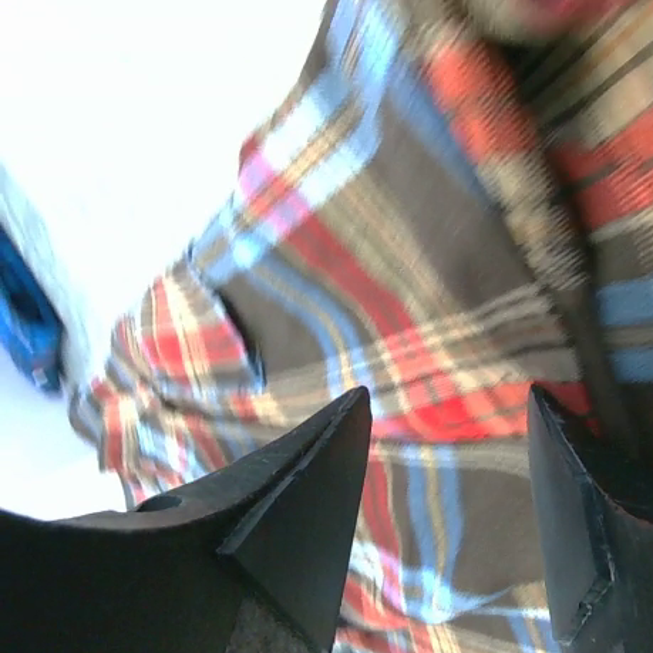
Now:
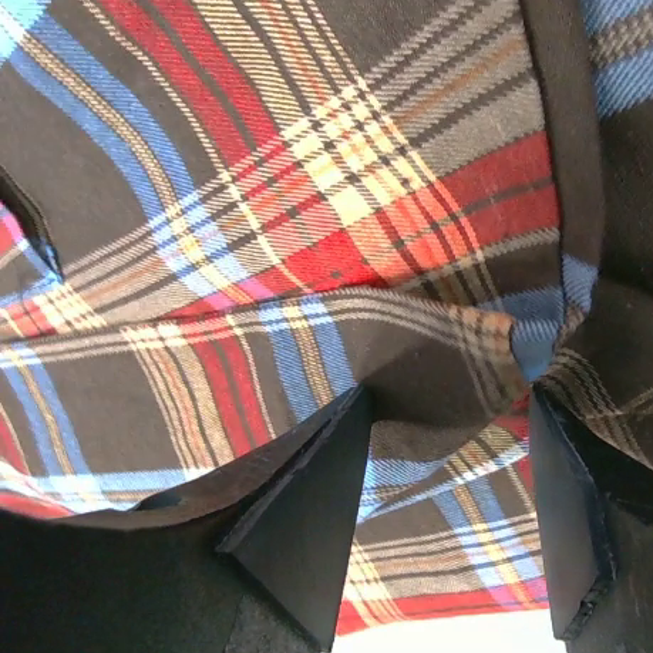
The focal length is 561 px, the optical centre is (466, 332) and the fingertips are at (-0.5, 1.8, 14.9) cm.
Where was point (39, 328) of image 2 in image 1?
[248, 415]
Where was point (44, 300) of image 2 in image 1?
[254, 398]
